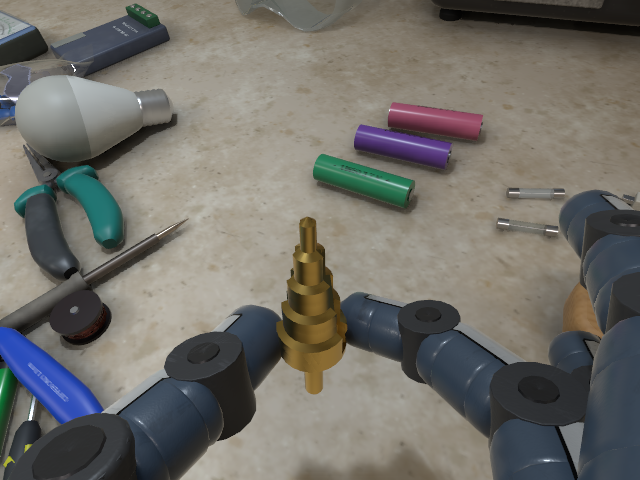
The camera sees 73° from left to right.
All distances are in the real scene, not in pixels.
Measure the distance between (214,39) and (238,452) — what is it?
39.6cm

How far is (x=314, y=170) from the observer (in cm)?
28.3

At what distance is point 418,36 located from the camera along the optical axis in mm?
413

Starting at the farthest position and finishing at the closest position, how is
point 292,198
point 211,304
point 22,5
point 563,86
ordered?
point 22,5, point 563,86, point 292,198, point 211,304

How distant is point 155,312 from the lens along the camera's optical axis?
0.238 metres

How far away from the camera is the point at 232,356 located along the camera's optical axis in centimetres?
10.6

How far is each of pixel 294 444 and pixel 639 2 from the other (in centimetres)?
41.6

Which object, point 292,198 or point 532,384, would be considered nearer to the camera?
point 532,384

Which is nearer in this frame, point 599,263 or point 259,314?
point 599,263

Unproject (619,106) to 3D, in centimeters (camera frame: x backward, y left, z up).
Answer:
(-32.1, -22.0, 9.8)

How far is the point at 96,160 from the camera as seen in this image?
32.9 cm

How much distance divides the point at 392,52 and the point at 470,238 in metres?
0.224

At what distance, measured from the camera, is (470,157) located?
29.8cm

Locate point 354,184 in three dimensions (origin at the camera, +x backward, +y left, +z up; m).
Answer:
(-0.273, -0.022, 0.035)

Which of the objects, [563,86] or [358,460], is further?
[563,86]

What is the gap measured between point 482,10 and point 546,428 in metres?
0.421

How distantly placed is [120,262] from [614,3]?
423 millimetres

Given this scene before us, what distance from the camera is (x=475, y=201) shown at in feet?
0.891

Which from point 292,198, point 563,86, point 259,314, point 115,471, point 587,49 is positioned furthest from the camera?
point 587,49

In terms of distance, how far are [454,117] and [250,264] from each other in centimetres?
17.2

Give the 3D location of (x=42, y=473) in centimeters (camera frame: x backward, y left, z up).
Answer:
(-7.8, 5.0, -4.2)

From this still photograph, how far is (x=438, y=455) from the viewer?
182 millimetres

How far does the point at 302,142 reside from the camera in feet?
1.061
